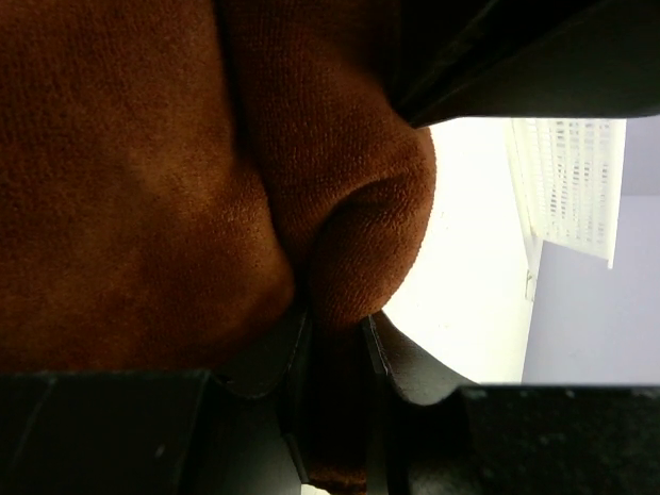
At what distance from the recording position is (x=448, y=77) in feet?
0.276

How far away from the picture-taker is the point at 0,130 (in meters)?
0.073

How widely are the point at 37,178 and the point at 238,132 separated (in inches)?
1.93

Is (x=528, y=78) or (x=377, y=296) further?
(x=377, y=296)

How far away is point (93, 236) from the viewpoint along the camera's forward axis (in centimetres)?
8.8

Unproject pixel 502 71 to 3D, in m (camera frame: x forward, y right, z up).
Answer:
(0.069, 0.029, 0.029)

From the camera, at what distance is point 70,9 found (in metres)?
0.080

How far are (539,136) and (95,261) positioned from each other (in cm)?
47.6

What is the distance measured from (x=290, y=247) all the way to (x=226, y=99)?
0.043 metres

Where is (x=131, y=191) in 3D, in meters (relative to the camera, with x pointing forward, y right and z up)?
(0.092, -0.043, 0.012)

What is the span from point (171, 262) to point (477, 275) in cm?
32.4

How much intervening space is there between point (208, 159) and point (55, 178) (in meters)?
0.035

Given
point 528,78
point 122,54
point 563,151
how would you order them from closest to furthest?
point 528,78 < point 122,54 < point 563,151

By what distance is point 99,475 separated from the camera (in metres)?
0.029

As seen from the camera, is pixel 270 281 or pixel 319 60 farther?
pixel 270 281

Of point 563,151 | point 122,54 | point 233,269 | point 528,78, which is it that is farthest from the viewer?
point 563,151

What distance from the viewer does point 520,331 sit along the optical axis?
0.585 m

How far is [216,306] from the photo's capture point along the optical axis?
112 mm

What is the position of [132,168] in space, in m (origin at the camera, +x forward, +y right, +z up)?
(0.091, -0.043, 0.017)

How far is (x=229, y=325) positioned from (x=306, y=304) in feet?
0.075

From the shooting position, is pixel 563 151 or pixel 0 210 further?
pixel 563 151

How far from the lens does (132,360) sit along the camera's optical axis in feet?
0.323

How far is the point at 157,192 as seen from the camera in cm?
9.7
